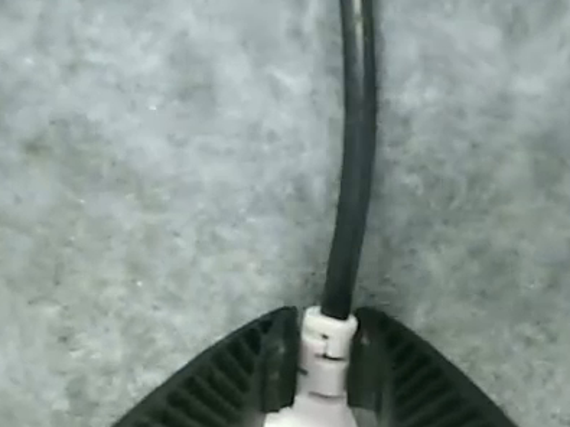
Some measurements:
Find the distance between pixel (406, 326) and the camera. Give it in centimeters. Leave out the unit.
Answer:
11.9
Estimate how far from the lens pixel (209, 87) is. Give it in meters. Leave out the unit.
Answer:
0.112
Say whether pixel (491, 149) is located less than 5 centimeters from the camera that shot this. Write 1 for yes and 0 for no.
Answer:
0
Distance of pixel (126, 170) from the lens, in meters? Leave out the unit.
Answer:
0.119
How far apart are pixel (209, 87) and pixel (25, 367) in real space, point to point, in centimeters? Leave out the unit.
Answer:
6.9
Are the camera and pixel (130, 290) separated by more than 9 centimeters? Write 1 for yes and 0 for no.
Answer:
1
